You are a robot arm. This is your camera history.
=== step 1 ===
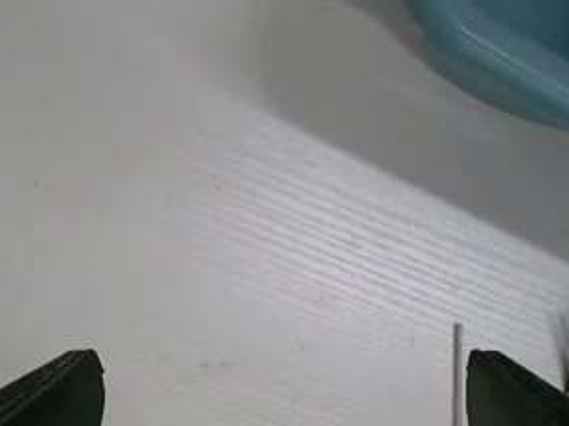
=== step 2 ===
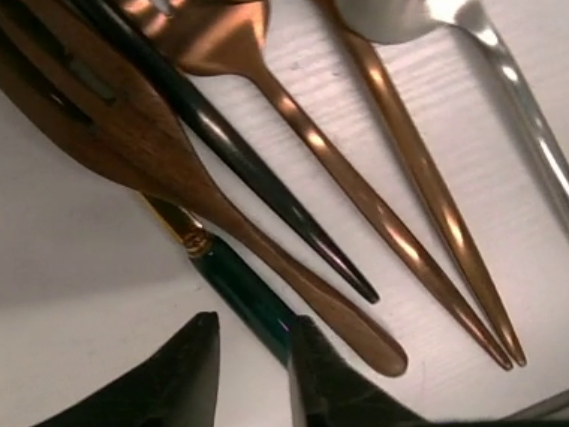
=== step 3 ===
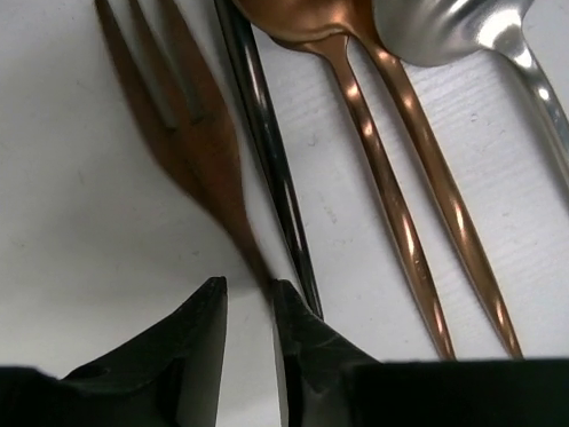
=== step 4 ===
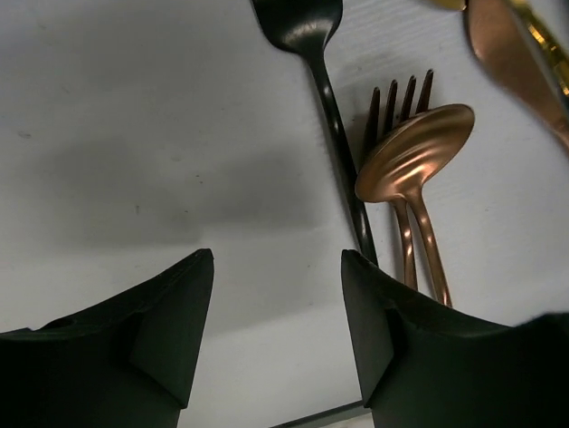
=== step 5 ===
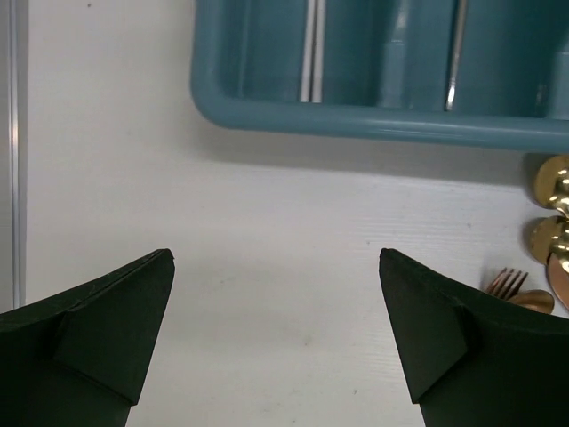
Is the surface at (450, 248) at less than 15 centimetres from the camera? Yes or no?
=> no
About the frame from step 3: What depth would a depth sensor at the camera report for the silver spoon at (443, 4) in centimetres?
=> 10.5
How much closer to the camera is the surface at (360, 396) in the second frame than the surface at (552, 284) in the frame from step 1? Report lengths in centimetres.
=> 26.9
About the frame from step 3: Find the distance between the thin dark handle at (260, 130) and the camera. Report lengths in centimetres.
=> 12.3
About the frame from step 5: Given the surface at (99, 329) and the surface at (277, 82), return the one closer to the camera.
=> surface at (99, 329)
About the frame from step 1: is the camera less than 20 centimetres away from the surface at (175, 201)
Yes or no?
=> no
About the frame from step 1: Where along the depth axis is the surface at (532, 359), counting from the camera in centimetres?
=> 35.0
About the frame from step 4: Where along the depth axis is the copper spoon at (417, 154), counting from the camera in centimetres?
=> 12.6
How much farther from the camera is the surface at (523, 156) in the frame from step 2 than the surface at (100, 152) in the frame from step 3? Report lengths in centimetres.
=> 5.2
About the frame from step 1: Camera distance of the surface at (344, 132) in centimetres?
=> 33.3
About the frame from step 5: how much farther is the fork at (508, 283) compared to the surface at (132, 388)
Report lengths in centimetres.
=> 19.1
